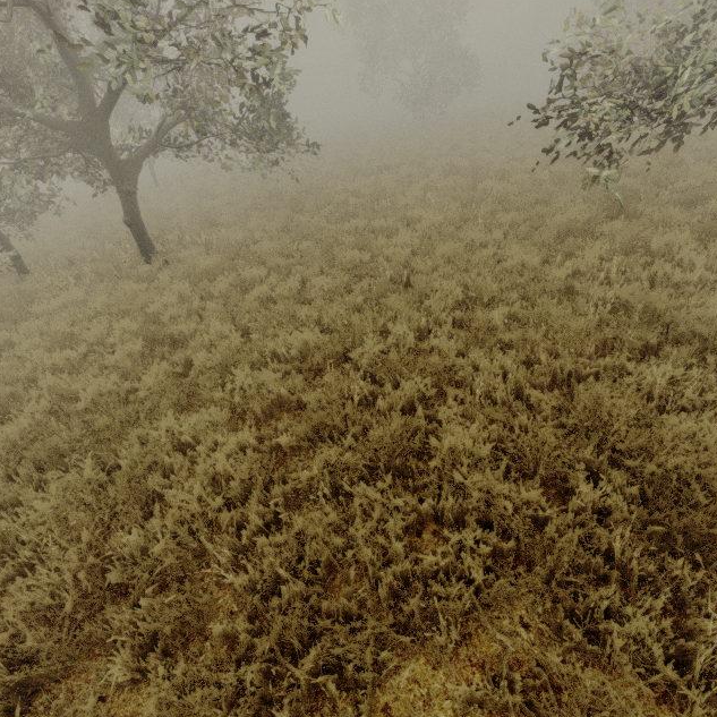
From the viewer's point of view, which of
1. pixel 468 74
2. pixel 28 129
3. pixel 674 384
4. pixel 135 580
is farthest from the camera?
pixel 468 74

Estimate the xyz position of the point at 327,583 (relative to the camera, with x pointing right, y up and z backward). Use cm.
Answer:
(-26, -189, -306)

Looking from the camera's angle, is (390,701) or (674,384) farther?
(674,384)

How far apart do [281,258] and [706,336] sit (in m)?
7.72

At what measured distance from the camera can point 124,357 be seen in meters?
5.73

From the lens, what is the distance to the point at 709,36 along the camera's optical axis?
6.76 meters

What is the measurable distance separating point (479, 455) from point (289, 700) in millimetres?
2261

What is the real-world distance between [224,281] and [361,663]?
6.93 metres

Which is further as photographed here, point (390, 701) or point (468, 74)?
point (468, 74)

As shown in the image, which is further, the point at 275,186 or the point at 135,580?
the point at 275,186

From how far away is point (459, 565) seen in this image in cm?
279

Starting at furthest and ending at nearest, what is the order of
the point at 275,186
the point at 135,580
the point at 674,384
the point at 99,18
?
1. the point at 275,186
2. the point at 99,18
3. the point at 674,384
4. the point at 135,580

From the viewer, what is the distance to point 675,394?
12.3 ft

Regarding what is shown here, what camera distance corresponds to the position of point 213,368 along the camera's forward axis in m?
5.34

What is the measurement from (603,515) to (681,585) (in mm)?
614

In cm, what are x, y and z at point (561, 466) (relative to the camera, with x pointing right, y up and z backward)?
(188, -100, -338)

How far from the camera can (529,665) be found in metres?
2.45

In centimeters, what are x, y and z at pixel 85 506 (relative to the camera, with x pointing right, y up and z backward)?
(-282, -153, -374)

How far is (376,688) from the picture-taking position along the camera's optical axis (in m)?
2.48

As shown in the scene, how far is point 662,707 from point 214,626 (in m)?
2.97

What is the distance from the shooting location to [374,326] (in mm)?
5783

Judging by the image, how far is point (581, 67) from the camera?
6.34 metres
